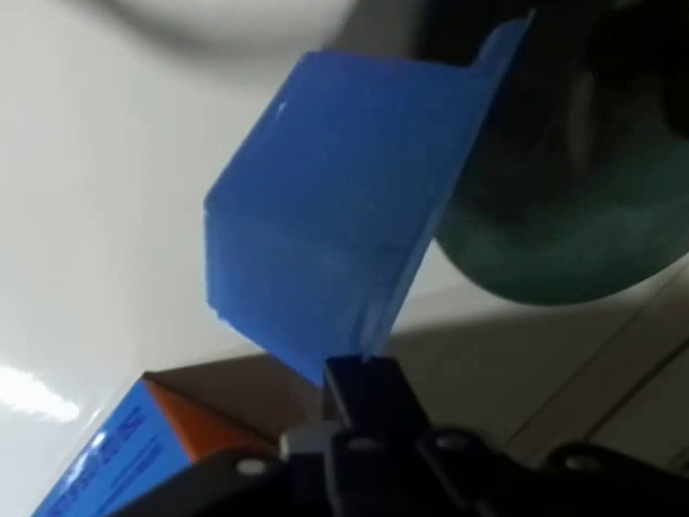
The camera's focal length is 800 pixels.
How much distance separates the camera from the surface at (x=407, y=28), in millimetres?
About 304 mm from the camera.
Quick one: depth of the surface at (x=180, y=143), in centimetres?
Depth: 27.8 cm.
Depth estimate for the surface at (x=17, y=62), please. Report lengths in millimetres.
About 238 mm from the camera.
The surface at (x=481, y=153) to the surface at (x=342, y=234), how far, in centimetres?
~15.6 cm
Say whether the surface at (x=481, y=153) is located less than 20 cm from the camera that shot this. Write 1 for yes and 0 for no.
0
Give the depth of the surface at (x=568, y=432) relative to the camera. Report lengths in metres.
I'd say 0.438 m.
